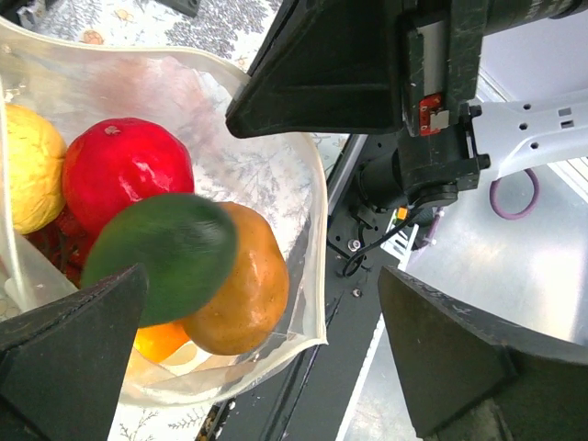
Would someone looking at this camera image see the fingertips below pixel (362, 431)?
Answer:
No.
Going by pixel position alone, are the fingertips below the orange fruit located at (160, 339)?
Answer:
No.
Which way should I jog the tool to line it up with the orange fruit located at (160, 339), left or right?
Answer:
Going by the photo, left.
